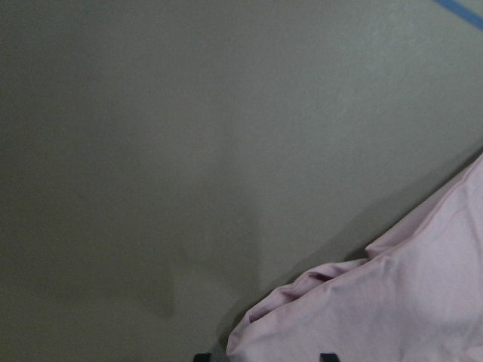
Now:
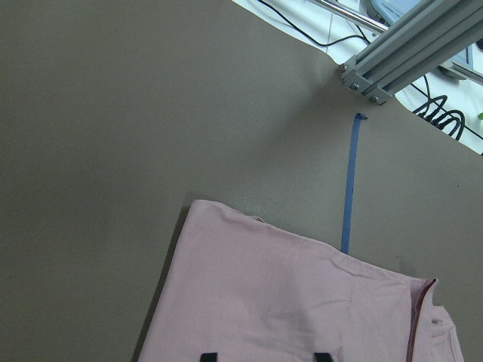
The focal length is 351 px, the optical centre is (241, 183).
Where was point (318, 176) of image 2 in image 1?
out of view
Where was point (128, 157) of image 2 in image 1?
out of view
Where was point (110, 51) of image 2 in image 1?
out of view
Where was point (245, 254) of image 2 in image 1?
out of view
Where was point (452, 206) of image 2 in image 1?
out of view
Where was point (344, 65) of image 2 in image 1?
out of view
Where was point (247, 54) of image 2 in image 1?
out of view
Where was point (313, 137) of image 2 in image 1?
out of view
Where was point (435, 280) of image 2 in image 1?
out of view
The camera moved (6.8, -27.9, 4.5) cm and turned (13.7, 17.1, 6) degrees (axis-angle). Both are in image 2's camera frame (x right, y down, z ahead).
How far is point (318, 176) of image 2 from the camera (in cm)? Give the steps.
In image 1: out of view, so can't triangulate
Estimated depth ~ 37.0 cm
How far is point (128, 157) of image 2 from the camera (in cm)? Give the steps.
In image 1: out of view, so can't triangulate
Estimated depth ~ 28.4 cm
